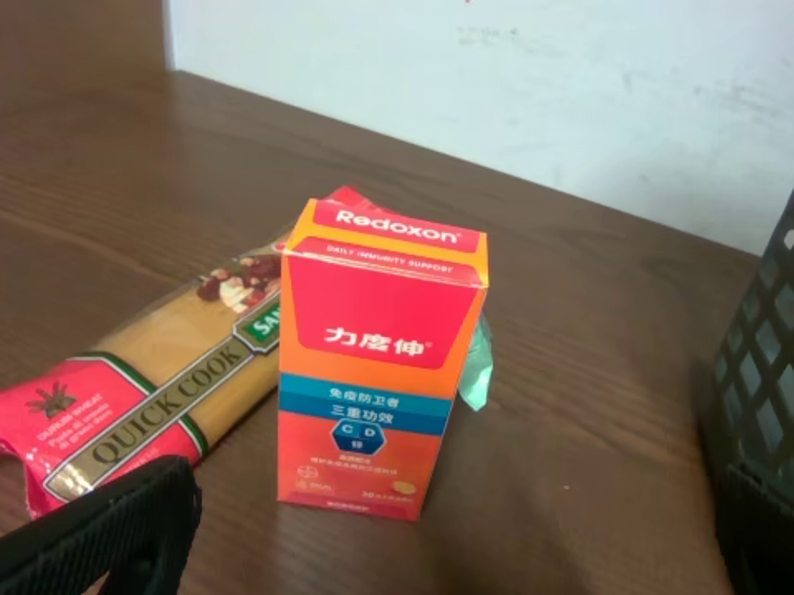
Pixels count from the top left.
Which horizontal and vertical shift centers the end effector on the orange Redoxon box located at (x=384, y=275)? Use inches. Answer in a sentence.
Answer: Move 0.9 inches left and 0.1 inches up to align with the orange Redoxon box.
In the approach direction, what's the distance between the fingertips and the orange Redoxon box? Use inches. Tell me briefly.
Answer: 3.6 inches in the pointing direction.
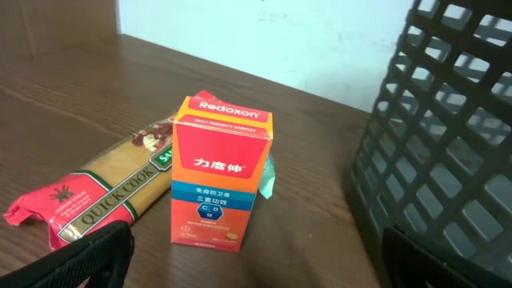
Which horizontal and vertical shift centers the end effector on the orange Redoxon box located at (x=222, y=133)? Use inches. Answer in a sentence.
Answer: Move 0.9 inches left and 0.1 inches up to align with the orange Redoxon box.
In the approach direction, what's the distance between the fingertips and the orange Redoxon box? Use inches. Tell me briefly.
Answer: 3.6 inches in the pointing direction.
